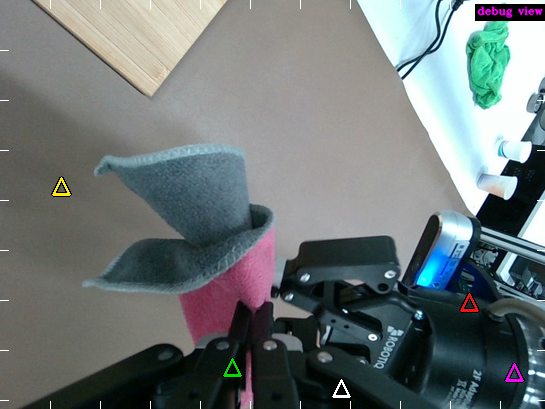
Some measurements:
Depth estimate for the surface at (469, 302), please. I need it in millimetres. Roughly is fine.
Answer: 219 millimeters
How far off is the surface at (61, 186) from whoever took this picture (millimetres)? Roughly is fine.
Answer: 391 millimeters
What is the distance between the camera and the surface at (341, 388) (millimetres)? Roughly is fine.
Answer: 98 millimeters
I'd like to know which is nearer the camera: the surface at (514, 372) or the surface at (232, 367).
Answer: The surface at (232, 367)
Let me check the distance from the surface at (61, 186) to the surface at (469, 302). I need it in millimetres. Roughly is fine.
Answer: 431 millimeters
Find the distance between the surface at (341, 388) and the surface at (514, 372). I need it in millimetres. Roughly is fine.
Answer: 149 millimeters
